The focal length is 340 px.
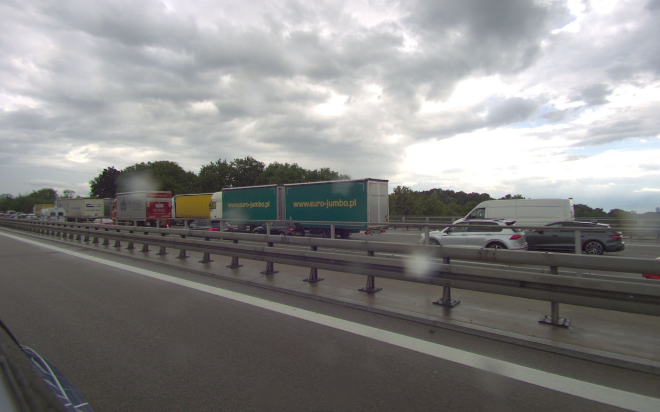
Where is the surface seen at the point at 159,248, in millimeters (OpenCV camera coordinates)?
(-5286, 1349, 10977)

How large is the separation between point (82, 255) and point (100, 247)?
196 centimetres

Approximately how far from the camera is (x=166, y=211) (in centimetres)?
3506

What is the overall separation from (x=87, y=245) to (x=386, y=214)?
16.6 meters

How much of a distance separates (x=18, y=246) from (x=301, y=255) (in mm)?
13767

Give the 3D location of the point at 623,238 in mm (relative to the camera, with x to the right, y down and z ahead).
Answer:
(12280, 1325, 14091)

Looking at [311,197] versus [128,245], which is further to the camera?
[311,197]

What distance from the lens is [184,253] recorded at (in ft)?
35.9

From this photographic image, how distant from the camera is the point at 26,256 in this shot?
11.7 metres

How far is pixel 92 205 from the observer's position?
160 feet

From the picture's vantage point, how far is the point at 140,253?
11.6 m

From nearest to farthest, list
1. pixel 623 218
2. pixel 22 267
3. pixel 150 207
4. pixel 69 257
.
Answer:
1. pixel 22 267
2. pixel 69 257
3. pixel 623 218
4. pixel 150 207

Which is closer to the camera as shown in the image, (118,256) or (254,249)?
(118,256)

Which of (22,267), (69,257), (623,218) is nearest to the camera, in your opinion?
(22,267)

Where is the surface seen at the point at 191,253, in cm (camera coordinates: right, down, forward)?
(-423, 151, 1091)

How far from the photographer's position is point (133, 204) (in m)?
36.0

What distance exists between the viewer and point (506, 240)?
43.7 feet

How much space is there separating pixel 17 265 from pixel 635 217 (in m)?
32.2

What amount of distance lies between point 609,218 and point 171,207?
37.6m

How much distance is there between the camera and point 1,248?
1477 cm

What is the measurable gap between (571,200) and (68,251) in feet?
78.0

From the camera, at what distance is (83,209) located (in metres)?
48.2

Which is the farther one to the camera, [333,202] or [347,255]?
[333,202]
